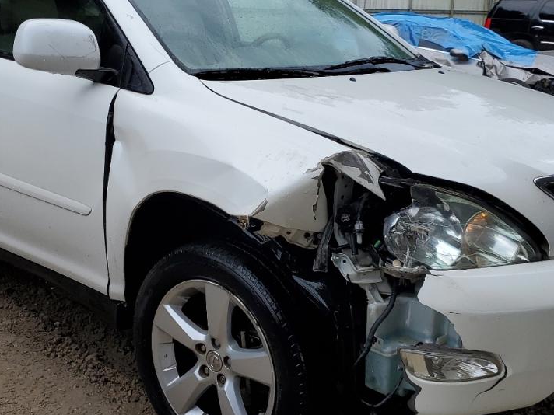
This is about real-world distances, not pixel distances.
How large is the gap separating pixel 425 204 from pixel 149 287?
1020 millimetres

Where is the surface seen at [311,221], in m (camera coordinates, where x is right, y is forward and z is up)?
(0.10, 2.31, -0.04)

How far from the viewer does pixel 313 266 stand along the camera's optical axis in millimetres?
2350

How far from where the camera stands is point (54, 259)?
3.15 metres

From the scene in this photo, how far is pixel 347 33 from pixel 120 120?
132cm

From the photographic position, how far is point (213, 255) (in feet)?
8.28

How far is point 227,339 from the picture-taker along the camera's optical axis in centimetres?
257

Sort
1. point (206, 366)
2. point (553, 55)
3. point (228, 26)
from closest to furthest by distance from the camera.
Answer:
point (206, 366)
point (228, 26)
point (553, 55)

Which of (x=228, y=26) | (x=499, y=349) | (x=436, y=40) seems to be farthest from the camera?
(x=436, y=40)

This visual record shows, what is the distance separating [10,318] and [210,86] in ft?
6.06

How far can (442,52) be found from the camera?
5729 mm

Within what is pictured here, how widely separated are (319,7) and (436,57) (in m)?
1.75

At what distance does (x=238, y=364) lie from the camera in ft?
8.33

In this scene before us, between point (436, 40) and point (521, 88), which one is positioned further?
point (436, 40)

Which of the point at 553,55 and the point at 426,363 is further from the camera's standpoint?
the point at 553,55

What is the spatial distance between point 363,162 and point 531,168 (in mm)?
538

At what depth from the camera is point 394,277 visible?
2282mm

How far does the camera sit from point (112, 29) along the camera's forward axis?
2944 millimetres

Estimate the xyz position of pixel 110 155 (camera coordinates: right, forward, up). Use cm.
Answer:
(-59, 280, 19)

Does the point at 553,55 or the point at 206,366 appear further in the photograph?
the point at 553,55

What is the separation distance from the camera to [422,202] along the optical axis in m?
2.32

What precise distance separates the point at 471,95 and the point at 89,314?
6.98 ft

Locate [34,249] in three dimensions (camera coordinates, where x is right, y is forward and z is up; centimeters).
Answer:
(-100, 323, -17)
